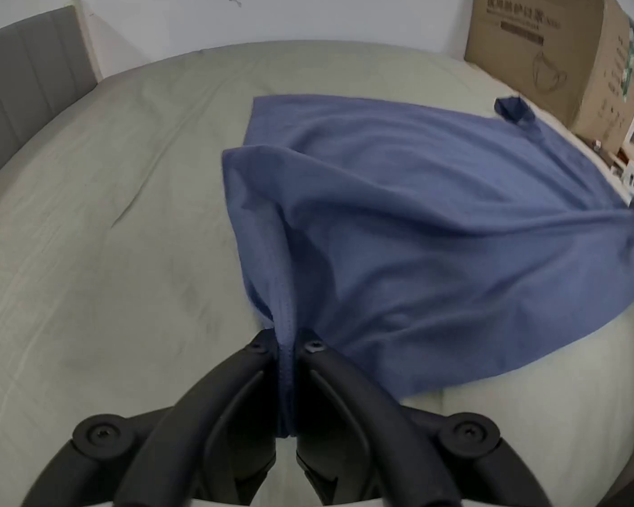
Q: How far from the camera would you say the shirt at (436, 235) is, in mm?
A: About 176 millimeters.
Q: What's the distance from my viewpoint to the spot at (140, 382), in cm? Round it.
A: It's about 11 centimeters away.
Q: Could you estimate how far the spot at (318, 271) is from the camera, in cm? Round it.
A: It's roughly 16 centimeters from the lens.
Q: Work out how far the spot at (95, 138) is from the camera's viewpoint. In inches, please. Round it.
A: Its depth is about 10 inches.
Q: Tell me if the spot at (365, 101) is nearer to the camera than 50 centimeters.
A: Yes
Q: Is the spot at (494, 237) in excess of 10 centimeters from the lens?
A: Yes
